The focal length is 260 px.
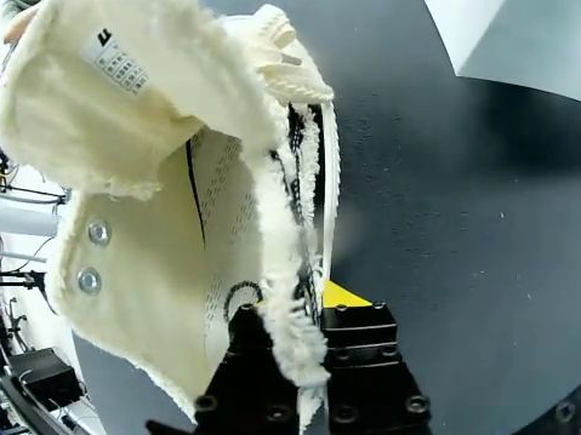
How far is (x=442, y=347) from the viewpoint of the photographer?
0.130 meters

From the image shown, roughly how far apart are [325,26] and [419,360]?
25.3 cm

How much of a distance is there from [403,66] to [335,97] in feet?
0.193

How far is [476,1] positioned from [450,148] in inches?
4.10

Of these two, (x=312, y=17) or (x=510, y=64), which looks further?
(x=312, y=17)

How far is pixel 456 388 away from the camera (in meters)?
0.124

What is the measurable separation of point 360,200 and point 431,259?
0.058m

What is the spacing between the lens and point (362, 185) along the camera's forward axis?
5.76 inches

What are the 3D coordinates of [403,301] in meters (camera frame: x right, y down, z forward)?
(0.066, 0.052, 0.138)

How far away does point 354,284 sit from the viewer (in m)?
0.144

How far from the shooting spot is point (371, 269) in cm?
14.3

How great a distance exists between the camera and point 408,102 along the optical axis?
0.473 ft

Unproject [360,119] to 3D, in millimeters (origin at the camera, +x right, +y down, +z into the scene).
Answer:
(44, -62, 149)

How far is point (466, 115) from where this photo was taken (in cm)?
13.6

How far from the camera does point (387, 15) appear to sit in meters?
0.150

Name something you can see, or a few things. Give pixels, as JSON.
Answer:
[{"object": "folded-out tongue", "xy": [134, 84]}, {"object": "shoe", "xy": [170, 217]}]
